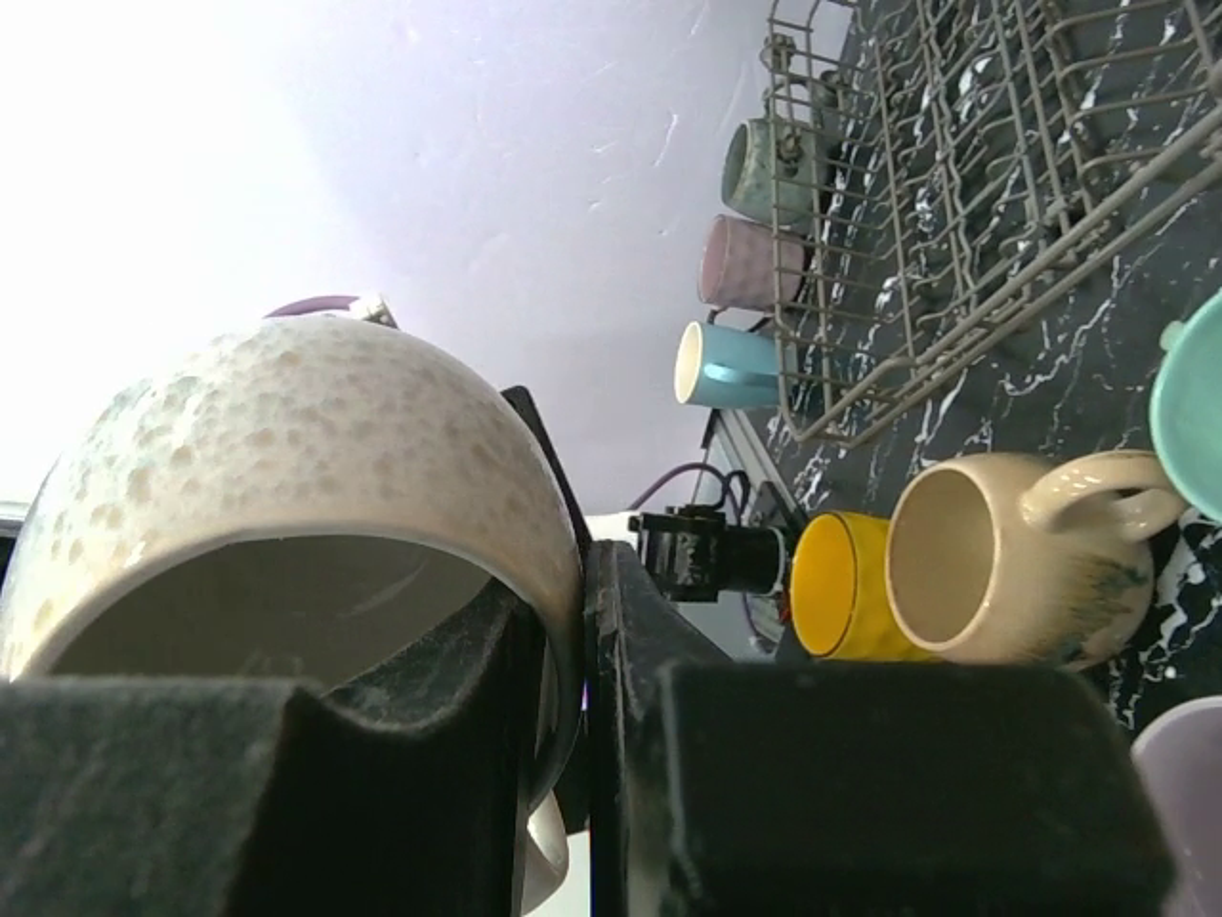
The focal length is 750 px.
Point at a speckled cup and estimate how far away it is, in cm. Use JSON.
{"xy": [294, 497], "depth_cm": 9.8}
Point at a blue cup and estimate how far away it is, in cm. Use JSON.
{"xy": [728, 367], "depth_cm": 69.7}
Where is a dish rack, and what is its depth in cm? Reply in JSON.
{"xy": [990, 142], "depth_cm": 47.4}
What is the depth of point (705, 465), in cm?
93.5
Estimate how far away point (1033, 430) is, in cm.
40.8
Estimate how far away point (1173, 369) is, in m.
0.263
